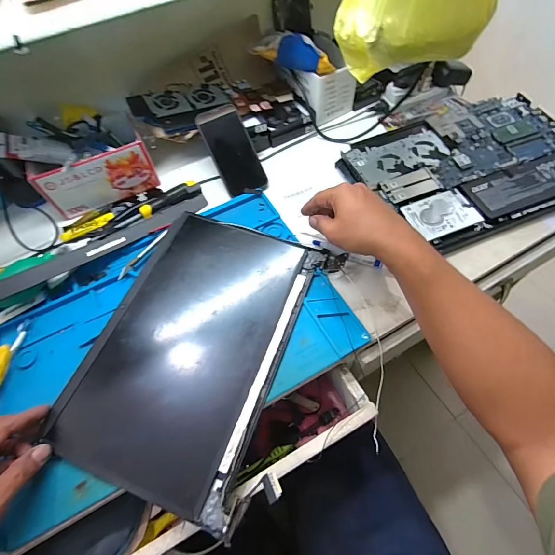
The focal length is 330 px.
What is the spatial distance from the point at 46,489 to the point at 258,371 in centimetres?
26.4

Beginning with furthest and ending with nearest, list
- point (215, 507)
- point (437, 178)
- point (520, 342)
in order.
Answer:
point (437, 178)
point (215, 507)
point (520, 342)

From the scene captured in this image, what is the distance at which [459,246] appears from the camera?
47.9cm

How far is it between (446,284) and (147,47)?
67.8 centimetres

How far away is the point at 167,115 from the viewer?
55.2cm

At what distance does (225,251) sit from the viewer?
19.43 inches

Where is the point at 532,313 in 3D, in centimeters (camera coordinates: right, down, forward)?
(92.0, 13.0, 117.5)

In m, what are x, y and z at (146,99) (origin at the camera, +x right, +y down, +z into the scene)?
(-0.227, -0.309, 0.564)

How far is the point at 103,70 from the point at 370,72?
0.488 metres

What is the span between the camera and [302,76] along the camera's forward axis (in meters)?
0.611

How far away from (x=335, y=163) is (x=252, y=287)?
11.42 inches

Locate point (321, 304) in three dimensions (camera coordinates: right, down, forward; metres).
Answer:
(0.060, 0.037, 0.448)

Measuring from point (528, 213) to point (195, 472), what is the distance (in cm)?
57.4

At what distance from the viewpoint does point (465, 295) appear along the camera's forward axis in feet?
1.066

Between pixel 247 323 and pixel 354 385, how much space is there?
0.531 ft

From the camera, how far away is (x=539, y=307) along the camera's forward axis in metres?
1.167

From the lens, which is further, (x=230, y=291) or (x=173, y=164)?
(x=173, y=164)

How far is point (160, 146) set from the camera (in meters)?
0.635

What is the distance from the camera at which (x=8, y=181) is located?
0.544 m

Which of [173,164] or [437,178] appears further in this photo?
[173,164]

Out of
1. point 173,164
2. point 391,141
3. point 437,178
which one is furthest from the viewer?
point 173,164

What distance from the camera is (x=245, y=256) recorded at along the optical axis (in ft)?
1.604

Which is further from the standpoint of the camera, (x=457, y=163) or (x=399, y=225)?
(x=457, y=163)
